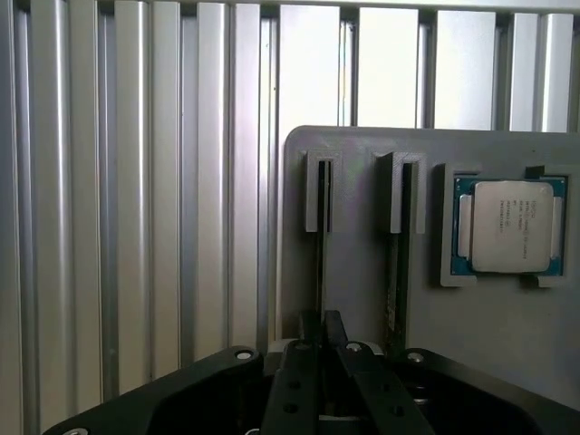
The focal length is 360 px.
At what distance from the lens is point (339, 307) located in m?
0.176

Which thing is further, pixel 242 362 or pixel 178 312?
pixel 178 312

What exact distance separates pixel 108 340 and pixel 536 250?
21.3cm

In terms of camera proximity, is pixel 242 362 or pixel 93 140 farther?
pixel 93 140

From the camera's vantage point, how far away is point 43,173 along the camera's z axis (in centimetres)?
17.6

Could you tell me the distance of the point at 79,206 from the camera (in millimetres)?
177

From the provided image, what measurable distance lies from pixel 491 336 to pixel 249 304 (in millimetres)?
123

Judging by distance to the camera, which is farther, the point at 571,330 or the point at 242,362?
the point at 571,330

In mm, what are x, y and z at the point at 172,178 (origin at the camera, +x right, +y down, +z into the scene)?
(-58, -21, 178)

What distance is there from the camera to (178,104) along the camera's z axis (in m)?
0.177

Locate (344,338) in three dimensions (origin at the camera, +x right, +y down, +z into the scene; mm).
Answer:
(19, 40, 121)

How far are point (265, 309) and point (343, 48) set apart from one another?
13.8 cm

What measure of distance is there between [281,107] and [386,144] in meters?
0.055

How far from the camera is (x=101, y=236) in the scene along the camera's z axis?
0.180 meters

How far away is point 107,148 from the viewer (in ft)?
0.583

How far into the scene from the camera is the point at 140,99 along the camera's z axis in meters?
0.176

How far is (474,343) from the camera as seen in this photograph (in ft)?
0.585

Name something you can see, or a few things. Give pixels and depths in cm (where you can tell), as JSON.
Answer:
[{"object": "ram", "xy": [322, 263]}, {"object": "processor", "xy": [507, 225], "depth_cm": 16.2}, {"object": "grey holder", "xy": [359, 180], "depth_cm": 17.3}]
